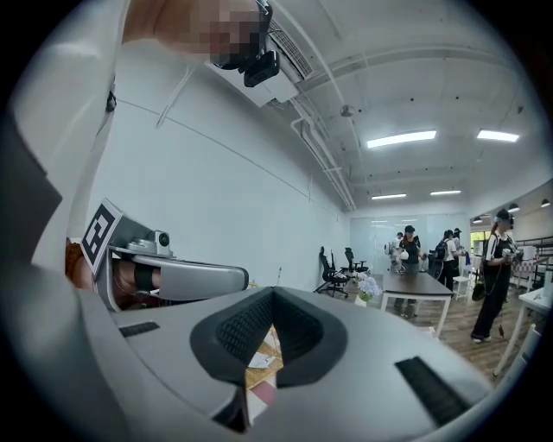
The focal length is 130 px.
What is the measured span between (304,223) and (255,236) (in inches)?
45.53

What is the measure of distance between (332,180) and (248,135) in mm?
2162

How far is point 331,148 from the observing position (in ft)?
7.638

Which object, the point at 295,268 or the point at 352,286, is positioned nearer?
the point at 295,268

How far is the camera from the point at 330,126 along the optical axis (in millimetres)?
2155

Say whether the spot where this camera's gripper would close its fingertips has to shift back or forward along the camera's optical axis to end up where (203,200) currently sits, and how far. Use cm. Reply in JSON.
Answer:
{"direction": "forward", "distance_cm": 91.0}

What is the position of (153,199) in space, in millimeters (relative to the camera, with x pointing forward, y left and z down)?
(722, 852, -146)

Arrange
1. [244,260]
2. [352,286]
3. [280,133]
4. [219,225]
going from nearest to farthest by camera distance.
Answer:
[219,225]
[244,260]
[280,133]
[352,286]

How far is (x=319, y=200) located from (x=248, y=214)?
2.020 meters

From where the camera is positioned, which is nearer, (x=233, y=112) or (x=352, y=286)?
(x=233, y=112)

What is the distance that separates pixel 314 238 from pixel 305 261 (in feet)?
1.853

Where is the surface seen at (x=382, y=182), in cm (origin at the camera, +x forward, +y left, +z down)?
(357.9, -369.2, -128.6)

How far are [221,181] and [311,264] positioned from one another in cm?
220.4

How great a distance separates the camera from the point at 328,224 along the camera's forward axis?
330.9 cm

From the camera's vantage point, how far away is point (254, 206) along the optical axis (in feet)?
4.727

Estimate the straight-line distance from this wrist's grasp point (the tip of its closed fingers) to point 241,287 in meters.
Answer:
0.026

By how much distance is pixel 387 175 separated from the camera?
338.2 centimetres

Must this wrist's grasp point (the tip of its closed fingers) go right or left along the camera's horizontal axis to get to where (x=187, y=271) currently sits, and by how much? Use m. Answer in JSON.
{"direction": "left", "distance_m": 0.063}

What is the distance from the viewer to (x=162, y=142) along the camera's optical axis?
0.733 meters

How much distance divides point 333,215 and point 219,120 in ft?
11.639

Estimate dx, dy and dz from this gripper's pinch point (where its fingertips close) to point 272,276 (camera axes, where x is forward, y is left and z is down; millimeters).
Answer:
(1507, 7, 682)

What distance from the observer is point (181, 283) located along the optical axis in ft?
0.281

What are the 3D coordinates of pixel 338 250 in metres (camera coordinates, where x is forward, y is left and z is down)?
(3.914, -2.096, 0.992)

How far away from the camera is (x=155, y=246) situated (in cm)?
13.1

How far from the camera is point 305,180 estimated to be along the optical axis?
7.894ft

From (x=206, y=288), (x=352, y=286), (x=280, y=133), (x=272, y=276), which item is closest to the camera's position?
(x=206, y=288)

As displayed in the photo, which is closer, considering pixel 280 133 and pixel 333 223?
pixel 280 133
